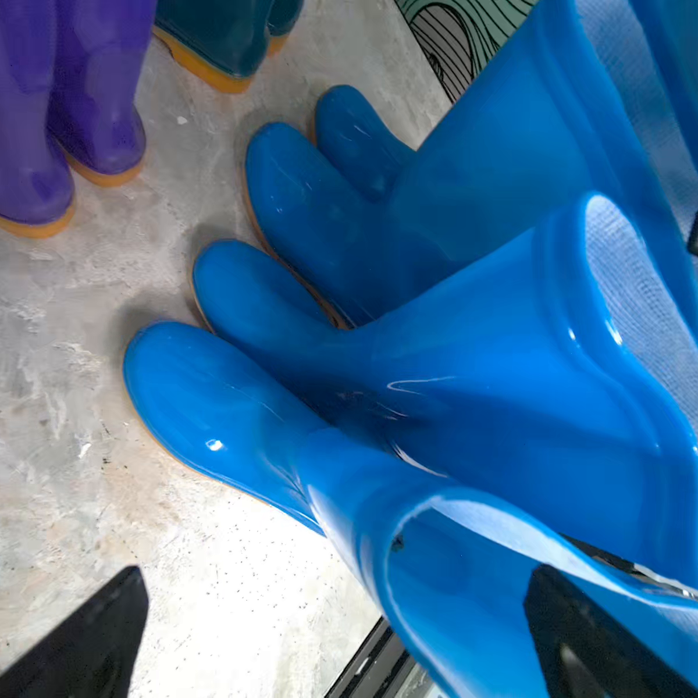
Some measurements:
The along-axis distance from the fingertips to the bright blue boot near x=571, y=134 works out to 11.7 cm.
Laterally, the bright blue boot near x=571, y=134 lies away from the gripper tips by 9.5 cm right.
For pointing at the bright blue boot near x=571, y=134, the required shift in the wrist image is up.
